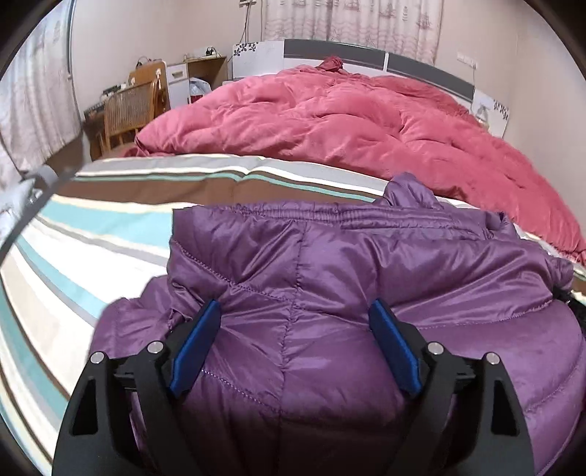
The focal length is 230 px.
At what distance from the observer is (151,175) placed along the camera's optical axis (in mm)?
259

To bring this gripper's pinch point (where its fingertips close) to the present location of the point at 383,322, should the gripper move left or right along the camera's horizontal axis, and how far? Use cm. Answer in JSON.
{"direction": "right", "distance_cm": 3.9}

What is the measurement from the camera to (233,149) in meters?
0.39

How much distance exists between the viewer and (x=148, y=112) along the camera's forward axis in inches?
32.58

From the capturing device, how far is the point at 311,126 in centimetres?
39.5

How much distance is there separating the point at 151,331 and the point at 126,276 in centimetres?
8.8

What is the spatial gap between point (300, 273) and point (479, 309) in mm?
110

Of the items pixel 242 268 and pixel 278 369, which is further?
pixel 242 268

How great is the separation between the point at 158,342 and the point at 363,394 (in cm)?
8.0

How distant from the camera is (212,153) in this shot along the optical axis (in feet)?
1.31

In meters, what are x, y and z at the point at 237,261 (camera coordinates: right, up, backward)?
(-0.028, -0.009, -0.114)

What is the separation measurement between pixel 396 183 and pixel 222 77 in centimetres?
250.2

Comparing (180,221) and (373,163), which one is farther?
(373,163)

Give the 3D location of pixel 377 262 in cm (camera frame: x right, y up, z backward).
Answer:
(4.3, -0.9, -10.9)

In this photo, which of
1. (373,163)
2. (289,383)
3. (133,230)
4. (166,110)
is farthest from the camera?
(166,110)

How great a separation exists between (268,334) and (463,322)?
0.350 feet

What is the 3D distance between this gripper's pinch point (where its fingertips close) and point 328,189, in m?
0.14

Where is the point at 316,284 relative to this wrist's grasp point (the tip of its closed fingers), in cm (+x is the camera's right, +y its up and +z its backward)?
(1.2, 1.6, 2.4)

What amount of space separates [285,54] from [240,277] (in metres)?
2.25

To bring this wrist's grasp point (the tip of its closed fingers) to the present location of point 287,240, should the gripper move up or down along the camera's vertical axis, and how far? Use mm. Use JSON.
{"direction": "up", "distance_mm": 37}

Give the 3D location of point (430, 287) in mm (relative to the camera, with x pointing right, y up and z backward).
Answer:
(76, -23, -105)

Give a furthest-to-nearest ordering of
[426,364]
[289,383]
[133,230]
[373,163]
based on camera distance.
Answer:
[373,163], [133,230], [289,383], [426,364]

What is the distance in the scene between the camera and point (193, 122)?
0.43 metres

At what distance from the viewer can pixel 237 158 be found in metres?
0.28

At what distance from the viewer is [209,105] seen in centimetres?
53.0

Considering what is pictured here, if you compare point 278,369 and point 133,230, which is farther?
point 133,230

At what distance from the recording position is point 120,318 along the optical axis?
10.0 cm
